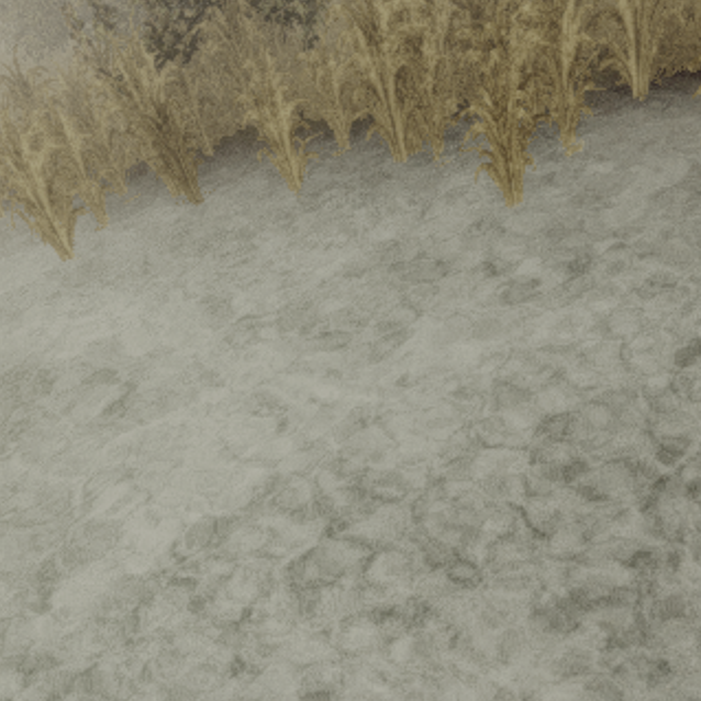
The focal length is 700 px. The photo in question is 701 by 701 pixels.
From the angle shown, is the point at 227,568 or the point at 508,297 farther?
the point at 508,297

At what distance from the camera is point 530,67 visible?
738 centimetres

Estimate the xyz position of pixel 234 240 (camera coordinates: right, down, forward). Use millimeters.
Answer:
(-1292, -1197, 7465)

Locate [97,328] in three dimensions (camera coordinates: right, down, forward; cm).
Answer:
(-255, -22, 674)

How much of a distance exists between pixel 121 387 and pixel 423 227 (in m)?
3.10

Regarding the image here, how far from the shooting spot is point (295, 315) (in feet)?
19.8

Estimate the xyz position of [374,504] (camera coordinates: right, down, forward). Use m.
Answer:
(0.11, 0.90, 4.27)

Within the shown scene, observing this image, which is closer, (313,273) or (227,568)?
(227,568)

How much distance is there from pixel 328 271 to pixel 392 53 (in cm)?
236

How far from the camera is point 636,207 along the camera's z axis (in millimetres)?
6009

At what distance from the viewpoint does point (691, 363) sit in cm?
457

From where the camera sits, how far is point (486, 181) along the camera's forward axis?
701 centimetres

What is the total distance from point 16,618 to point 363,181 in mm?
5476

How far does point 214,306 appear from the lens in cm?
650

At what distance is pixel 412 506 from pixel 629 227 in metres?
3.05

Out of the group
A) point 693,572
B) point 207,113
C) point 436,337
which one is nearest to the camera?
point 693,572

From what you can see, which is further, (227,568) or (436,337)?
(436,337)

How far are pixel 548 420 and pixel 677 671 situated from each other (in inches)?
61.3

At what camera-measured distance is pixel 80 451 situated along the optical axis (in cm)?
531

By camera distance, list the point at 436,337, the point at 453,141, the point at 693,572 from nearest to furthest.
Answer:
the point at 693,572 → the point at 436,337 → the point at 453,141

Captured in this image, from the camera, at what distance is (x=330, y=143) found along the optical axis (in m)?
8.82

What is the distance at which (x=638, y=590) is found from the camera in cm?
354

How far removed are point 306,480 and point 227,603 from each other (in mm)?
931
